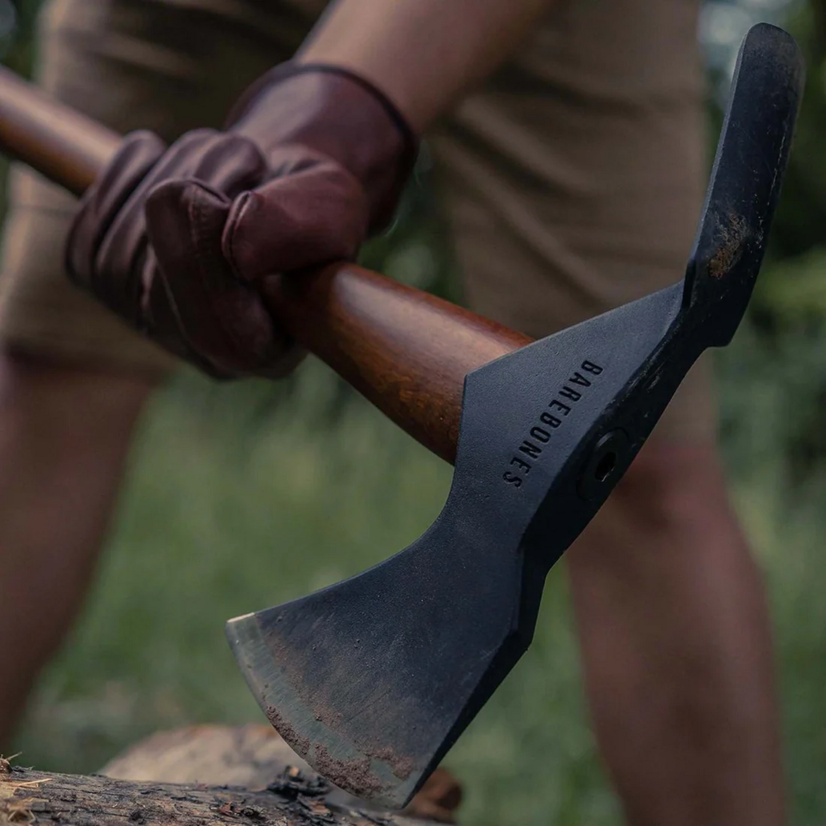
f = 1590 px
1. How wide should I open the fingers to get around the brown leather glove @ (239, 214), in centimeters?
~12.7 cm.
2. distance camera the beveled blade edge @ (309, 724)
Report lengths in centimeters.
~50.4 cm.
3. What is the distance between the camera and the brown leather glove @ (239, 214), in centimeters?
~54.4 cm.
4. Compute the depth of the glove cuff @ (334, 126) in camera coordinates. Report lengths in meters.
~0.584 m.
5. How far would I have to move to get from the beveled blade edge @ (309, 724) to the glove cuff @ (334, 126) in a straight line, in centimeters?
~21.8 cm.
